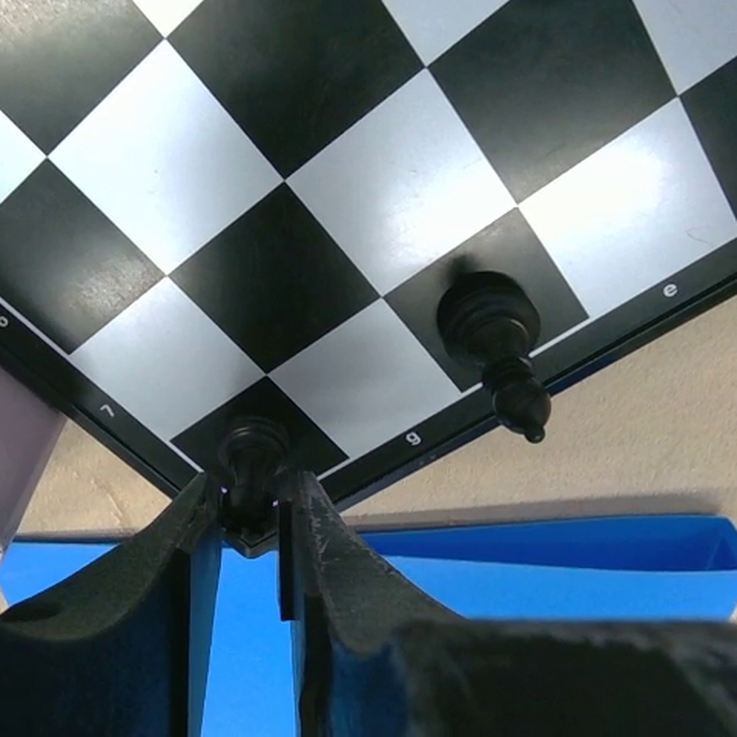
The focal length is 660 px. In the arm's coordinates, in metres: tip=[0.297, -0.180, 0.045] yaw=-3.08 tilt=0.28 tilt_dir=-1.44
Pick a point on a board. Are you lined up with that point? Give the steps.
Board: pixel (191, 185)
Spot straight below the gripper: (259, 486)
Gap right in the picture ≈ -0.012 m
Gap up in the picture ≈ 0.064 m
Picture right, in the arm's axes = (cos(yaw), sin(yaw)) = (cos(-3.08), sin(-3.08)) = (-0.998, -0.062)
Picture up, in the arm's axes = (-sin(yaw), cos(yaw)) = (0.062, -0.998)
Move = gap right × picture right + gap up × picture up = -0.012 × (-0.998, -0.062) + 0.064 × (0.062, -0.998) = (0.016, -0.063) m
Target = tip + move = (0.297, -0.180) + (0.016, -0.063) = (0.313, -0.243) m
Length of the move = √(0.016² + (-0.063)²) = 0.065 m
Lined up (within 0.02 m)? 0.065 ≥ 0.02, so no
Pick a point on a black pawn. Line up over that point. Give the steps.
Black pawn: pixel (489, 321)
Spot straight below the gripper: (259, 486)
Gap right in the picture ≈ 0.047 m
Gap up in the picture ≈ 0.040 m
Picture right, in the arm's axes = (cos(yaw), sin(yaw)) = (cos(-3.08), sin(-3.08)) = (-0.998, -0.062)
Picture up, in the arm's axes = (-sin(yaw), cos(yaw)) = (0.062, -0.998)
Move = gap right × picture right + gap up × picture up = 0.047 × (-0.998, -0.062) + 0.040 × (0.062, -0.998) = (-0.044, -0.043) m
Target = tip + move = (0.297, -0.180) + (-0.044, -0.043) = (0.253, -0.223) m
Length of the move = √((-0.044)² + (-0.043)²) = 0.062 m
Lined up already (within 0.02 m)? 0.062 ≥ 0.02, so no
